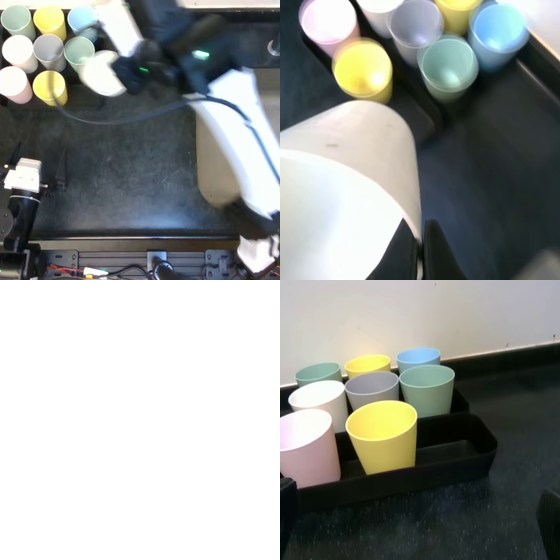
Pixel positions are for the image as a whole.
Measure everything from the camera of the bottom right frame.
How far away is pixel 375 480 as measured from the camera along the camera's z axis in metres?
0.273

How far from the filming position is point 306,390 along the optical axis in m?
0.379

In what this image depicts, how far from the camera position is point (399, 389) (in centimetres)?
40.5

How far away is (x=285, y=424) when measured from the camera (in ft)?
0.978

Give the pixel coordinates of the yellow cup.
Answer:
(382, 435)

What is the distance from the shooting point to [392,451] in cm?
26.0

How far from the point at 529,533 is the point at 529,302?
438 millimetres

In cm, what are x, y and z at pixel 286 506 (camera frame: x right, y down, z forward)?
(-4.8, 3.1, 8.7)

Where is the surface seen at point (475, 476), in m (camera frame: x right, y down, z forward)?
(0.066, 0.067, 0.305)

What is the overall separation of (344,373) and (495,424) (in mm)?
310

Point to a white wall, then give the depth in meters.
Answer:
(393, 319), 0.480 meters

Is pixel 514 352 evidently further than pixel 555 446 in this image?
Yes

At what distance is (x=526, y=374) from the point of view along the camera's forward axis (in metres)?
0.567

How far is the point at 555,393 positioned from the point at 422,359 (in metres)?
0.252

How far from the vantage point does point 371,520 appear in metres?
0.266

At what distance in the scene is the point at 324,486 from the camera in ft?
0.861

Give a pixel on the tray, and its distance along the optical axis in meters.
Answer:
(473, 459), 0.288 meters

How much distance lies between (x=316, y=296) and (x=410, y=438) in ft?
1.119

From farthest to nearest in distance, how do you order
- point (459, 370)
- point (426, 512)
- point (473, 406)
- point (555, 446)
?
point (459, 370) → point (473, 406) → point (555, 446) → point (426, 512)

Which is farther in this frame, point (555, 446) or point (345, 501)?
point (555, 446)
